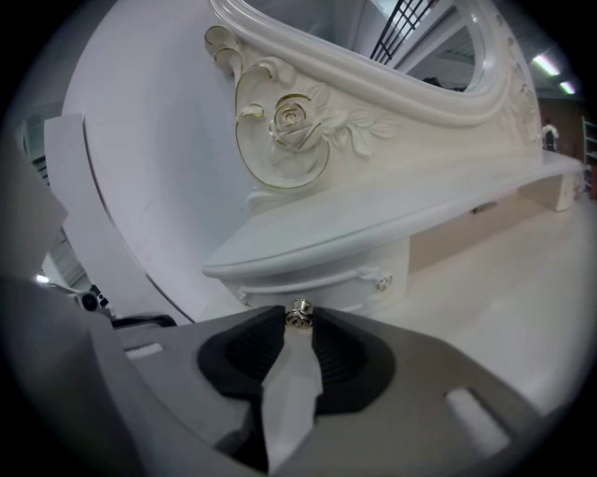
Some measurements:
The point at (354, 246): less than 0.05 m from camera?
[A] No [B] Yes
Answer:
A
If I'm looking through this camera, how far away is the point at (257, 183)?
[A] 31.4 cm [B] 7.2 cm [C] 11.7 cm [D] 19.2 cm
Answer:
D
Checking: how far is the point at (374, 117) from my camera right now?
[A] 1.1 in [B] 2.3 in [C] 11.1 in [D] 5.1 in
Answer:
D
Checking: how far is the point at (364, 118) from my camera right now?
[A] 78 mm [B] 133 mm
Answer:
B
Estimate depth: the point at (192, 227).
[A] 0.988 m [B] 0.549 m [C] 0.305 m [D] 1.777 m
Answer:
C
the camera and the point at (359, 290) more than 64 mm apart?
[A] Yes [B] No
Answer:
A
